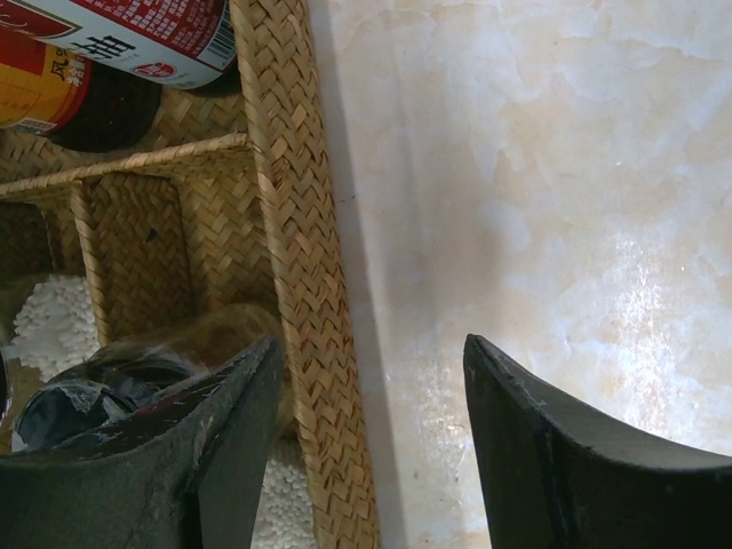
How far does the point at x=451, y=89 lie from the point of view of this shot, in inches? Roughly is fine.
8 in

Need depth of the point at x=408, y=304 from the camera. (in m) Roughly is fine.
0.22 m

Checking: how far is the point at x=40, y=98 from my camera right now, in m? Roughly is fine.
0.19 m

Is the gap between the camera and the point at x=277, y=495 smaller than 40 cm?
yes

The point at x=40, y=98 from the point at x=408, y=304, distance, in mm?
167 mm

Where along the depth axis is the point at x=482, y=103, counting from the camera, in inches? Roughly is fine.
8 in

